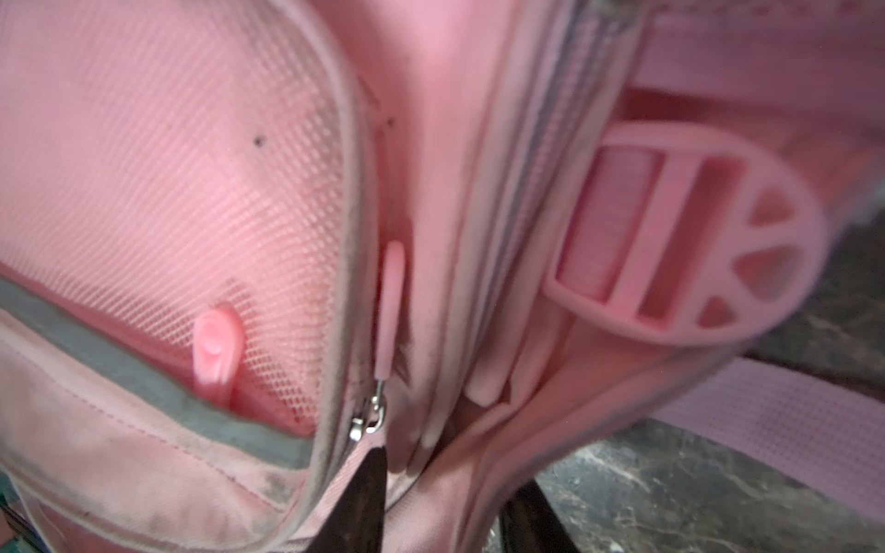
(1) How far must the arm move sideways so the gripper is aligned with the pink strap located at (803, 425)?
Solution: Estimate: 9.5 cm right.
